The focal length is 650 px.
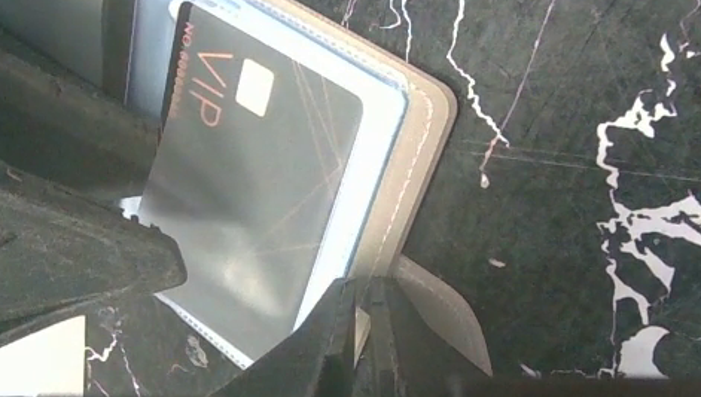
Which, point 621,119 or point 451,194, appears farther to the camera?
point 451,194

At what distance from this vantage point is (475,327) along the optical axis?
142 millimetres

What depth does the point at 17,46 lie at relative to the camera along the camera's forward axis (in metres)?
0.160

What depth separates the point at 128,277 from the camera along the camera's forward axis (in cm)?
14.0

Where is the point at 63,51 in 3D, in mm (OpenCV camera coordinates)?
(-76, -39, 172)

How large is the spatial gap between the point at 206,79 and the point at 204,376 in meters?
0.109

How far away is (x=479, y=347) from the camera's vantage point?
0.143m

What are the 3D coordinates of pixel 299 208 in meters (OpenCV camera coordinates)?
(-0.012, 0.002, 0.152)

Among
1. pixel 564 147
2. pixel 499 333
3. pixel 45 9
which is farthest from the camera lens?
pixel 45 9

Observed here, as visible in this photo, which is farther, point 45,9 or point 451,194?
point 45,9

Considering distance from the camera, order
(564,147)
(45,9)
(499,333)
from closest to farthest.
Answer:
(564,147)
(499,333)
(45,9)

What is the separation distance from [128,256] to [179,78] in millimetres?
48

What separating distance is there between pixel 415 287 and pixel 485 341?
0.020 meters

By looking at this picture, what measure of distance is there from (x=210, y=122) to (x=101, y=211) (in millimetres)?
37

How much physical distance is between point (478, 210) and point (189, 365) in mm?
134

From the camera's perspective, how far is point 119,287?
0.141 meters

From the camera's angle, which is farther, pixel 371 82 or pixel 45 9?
pixel 45 9

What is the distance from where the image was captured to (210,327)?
0.611ft

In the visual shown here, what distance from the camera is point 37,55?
16.3 cm

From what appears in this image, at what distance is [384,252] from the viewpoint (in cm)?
14.6

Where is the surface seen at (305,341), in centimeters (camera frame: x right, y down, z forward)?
(-0.7, 2.3, 10.3)

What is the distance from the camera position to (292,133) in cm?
14.7

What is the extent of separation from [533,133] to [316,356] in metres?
0.058
